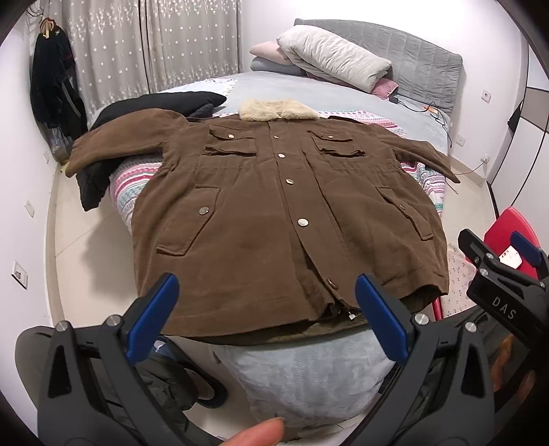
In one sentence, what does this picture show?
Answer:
A large brown coat with a fluffy cream collar is spread out on a bed, with black and blue robotic gripper parts in the foreground.
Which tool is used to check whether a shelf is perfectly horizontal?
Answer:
A spirit level
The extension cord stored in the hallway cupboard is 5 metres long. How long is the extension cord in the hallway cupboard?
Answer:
5 metres
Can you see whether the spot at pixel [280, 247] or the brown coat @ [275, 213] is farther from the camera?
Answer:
Of the two, the spot at pixel [280, 247] and the brown coat @ [275, 213], the farther is the brown coat @ [275, 213].
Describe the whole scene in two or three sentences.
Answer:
This is a bright bedroom with white walls, pale floor tiles and patterned grey curtains. A brown garment lies spread out over a bed that has pillows and a grey headboard at its far end, and dark clothing hangs on the left. Black and blue gripper parts reach in from the bottom and right edges.
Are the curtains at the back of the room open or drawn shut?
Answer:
Drawn shut
